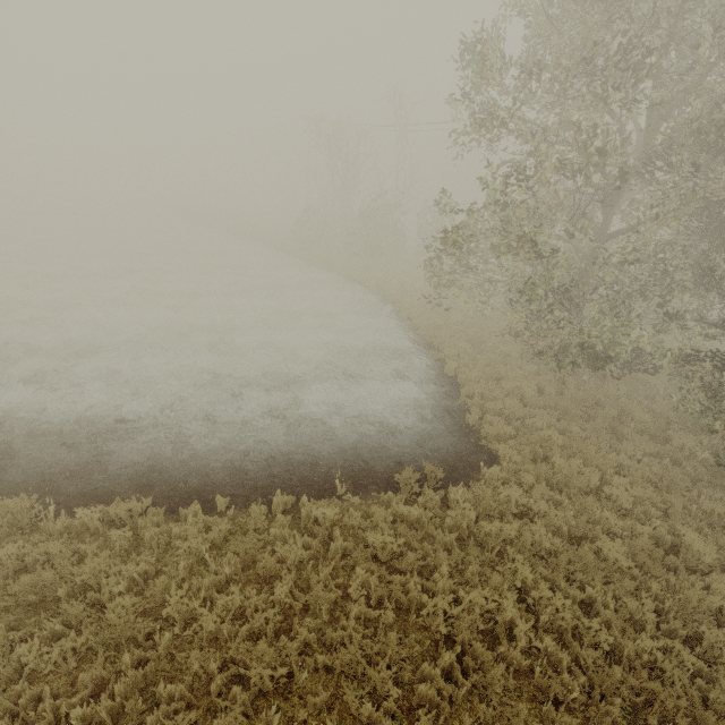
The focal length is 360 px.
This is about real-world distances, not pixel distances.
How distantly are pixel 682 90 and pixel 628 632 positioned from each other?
40.4 feet

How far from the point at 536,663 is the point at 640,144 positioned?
14.8m

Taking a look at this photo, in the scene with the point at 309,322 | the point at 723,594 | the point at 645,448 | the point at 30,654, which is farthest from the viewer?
the point at 309,322

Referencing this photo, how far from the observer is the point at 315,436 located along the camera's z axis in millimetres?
9656

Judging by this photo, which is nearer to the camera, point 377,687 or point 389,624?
point 377,687

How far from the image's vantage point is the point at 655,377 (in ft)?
47.5

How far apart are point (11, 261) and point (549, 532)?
100.0ft

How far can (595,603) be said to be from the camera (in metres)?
6.24

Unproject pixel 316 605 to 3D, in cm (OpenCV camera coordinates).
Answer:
(-73, 386, 576)

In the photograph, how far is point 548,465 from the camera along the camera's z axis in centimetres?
881

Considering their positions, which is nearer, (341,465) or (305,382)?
(341,465)

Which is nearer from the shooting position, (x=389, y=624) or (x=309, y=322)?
(x=389, y=624)

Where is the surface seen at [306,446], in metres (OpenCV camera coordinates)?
(-1.43, 2.15, 9.23)

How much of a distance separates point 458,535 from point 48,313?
60.0 ft

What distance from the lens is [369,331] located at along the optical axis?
686 inches

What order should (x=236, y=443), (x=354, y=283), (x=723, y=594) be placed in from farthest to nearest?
(x=354, y=283)
(x=236, y=443)
(x=723, y=594)

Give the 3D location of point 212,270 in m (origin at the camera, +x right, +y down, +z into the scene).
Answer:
(-10.50, -6.46, 25.36)

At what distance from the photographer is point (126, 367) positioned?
11977 mm

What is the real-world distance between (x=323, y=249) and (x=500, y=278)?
50.7ft

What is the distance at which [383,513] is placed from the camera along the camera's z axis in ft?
22.5

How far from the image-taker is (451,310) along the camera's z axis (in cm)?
1928

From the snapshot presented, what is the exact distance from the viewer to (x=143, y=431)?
359 inches
